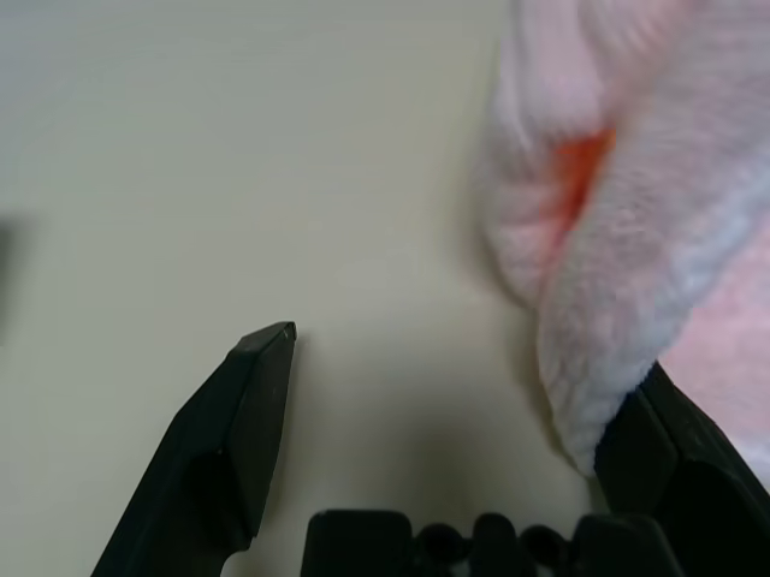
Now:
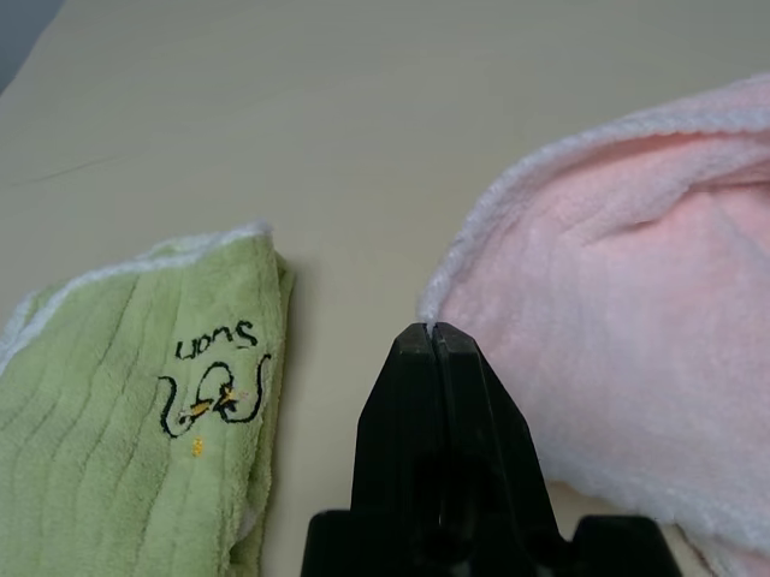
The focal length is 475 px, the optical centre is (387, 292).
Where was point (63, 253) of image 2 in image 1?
out of view
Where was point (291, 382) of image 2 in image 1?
out of view
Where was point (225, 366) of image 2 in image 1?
out of view
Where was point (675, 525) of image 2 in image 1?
hidden
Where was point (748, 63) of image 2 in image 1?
out of view
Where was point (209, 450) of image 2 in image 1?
out of view
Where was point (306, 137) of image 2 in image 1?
[55, 63]
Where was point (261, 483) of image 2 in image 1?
out of view
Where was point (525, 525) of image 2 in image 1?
on the gripper
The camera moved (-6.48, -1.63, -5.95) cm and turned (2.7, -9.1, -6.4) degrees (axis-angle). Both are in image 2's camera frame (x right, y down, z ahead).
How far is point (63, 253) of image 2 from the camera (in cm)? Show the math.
Same point in image 1: out of view, so can't triangulate
Depth by eye ≈ 32.4 cm
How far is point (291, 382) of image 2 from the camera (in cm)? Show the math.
Same point in image 1: out of view, so can't triangulate
Depth by eye ≈ 22.3 cm
